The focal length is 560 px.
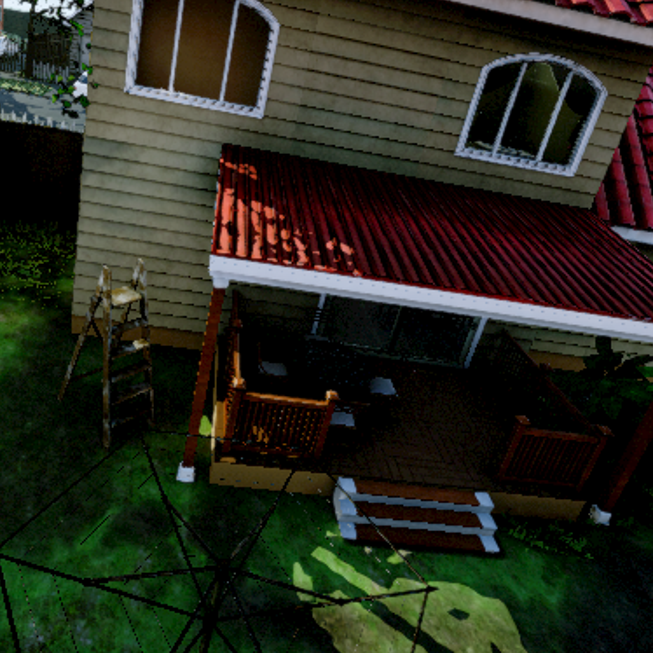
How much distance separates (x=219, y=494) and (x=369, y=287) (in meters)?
3.24

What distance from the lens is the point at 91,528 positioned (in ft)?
20.2

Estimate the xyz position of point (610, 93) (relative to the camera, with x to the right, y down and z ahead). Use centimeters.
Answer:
(420, -353, 849)

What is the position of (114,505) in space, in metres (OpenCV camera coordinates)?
(-2.45, 2.02, 6.48)

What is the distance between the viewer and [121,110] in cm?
743

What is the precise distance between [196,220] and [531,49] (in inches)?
218

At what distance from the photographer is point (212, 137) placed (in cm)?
783

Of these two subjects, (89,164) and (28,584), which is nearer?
(28,584)

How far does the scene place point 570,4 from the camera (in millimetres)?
7289

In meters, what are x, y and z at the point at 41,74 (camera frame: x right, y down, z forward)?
(-16.85, -14.86, 29.74)

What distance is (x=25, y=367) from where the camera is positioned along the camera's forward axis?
26.4 feet

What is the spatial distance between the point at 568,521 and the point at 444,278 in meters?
4.26

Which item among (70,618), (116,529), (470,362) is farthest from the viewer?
(470,362)

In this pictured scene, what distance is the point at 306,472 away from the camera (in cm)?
729

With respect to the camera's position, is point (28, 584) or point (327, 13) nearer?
point (28, 584)

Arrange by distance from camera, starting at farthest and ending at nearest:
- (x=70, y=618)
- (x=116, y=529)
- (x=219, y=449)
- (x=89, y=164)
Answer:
(x=89, y=164) > (x=219, y=449) > (x=116, y=529) > (x=70, y=618)

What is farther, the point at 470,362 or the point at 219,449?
the point at 470,362

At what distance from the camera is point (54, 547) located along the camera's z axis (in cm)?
584

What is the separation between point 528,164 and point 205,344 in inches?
232

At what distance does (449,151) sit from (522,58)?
1617 mm

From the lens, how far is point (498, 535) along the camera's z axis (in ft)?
25.5

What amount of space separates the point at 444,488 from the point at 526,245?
10.9 feet

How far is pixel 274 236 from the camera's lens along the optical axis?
599cm
